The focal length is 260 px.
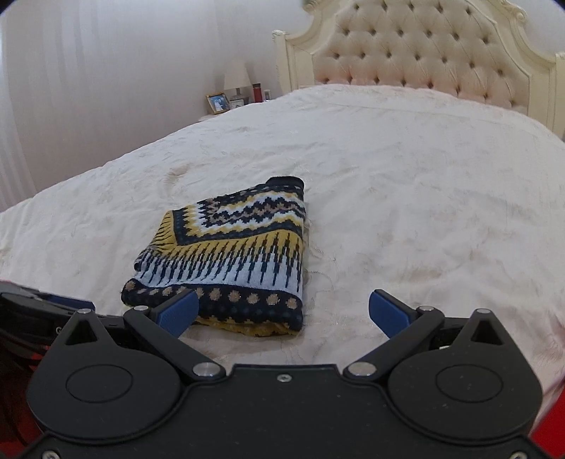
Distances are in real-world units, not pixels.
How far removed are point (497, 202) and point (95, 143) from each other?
1.752 m

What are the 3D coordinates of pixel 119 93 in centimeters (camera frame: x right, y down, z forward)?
(-99.5, -82.6, 114.7)

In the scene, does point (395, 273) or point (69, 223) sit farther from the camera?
point (69, 223)

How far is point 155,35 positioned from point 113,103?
20.52 inches

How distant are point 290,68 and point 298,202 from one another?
1.451 meters

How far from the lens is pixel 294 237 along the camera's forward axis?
0.336 m

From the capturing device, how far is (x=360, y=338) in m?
0.243

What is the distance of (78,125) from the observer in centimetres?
102.1

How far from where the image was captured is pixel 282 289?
271mm

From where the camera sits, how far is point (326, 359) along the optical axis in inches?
9.02

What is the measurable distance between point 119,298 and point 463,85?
1.491m

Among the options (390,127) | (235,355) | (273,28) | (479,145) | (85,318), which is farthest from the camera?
(273,28)

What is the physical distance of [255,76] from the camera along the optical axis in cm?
165.7

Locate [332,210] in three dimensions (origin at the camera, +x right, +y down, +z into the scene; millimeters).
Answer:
(68, -38, 414)

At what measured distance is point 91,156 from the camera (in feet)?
3.785

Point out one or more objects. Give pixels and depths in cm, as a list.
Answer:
- tufted cream headboard (423,53): 96.0 cm
- lamp (236,76): 159.6 cm

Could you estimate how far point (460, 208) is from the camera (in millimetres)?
392
